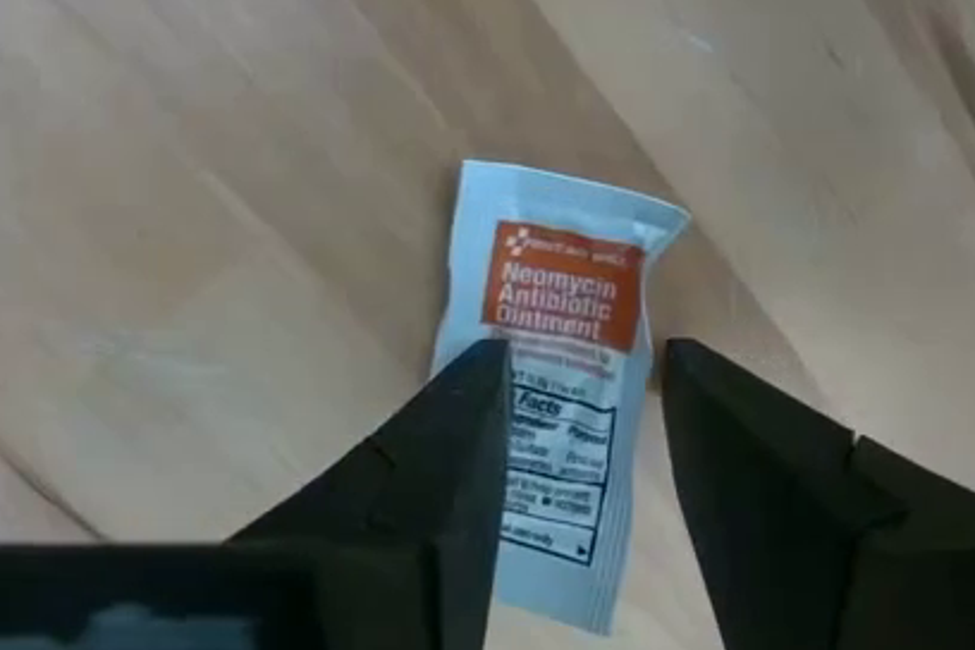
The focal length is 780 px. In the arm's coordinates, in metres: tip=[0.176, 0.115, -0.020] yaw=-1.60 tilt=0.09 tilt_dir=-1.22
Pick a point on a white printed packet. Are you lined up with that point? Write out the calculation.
White printed packet: at (560, 237)
Spot straight below the gripper: (602, 385)
Gap right in the picture ≈ -0.007 m
Gap up in the picture ≈ 0.024 m
Picture right, in the arm's axes = (cos(yaw), sin(yaw)) = (cos(-1.60), sin(-1.60)) = (-0.029, -1.000)
Picture up, in the arm's axes = (-sin(yaw), cos(yaw)) = (1.000, -0.029)
Move = gap right * picture right + gap up * picture up = -0.007 * (-0.029, -1.000) + 0.024 * (1.000, -0.029) = (0.024, 0.006) m
Target = tip + move = (0.176, 0.115) + (0.024, 0.006) = (0.200, 0.121) m
Length of the move = sqrt(0.024^2 + 0.006^2) = 0.025 m
Lined up (within 0.02 m)? 0.025 >= 0.02, so no
